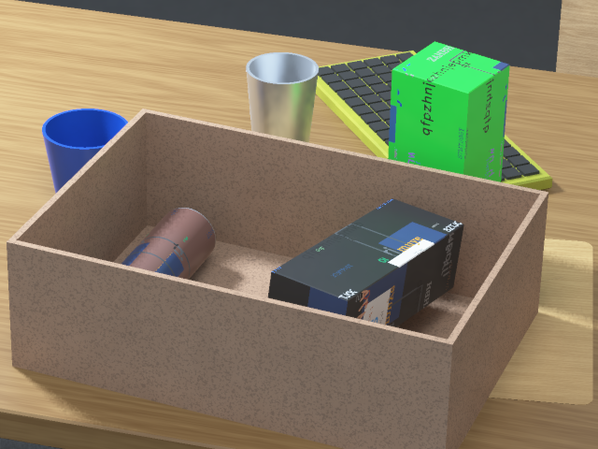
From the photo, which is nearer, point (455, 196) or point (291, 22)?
point (455, 196)

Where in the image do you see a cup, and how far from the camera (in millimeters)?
(282, 94), 2136 millimeters

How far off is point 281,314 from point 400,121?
0.960ft

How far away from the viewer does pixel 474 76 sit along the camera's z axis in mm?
1976

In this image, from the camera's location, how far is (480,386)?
6.079 ft

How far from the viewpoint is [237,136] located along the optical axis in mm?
2030

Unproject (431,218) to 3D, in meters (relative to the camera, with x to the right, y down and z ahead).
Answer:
(0.113, -0.005, 1.954)

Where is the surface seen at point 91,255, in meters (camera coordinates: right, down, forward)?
(-0.182, 0.027, 2.005)

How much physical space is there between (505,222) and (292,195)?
0.649 ft

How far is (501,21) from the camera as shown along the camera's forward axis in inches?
167.44

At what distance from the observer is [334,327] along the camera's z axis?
176.8 cm

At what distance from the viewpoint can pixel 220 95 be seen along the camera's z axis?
7.725ft

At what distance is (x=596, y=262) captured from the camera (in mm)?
2081

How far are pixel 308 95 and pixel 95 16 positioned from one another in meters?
0.446

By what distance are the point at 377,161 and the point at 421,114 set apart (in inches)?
2.21

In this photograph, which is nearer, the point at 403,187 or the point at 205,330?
the point at 205,330

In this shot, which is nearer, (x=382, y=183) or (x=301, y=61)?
(x=382, y=183)

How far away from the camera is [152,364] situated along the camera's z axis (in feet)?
6.080
